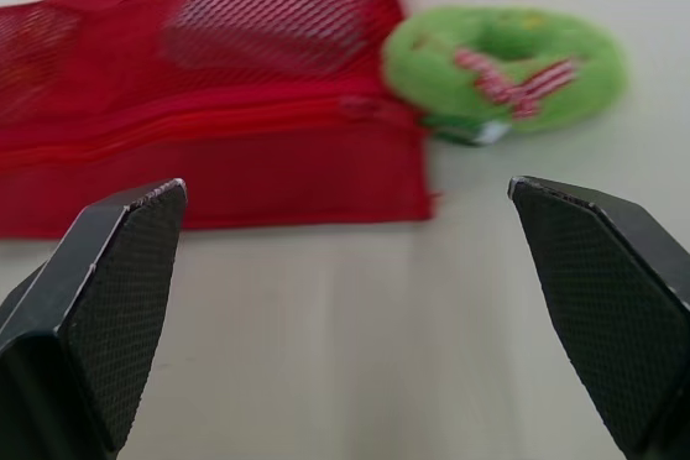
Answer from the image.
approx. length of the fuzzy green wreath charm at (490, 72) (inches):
3
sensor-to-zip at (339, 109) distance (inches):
6
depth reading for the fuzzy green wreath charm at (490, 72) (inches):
6
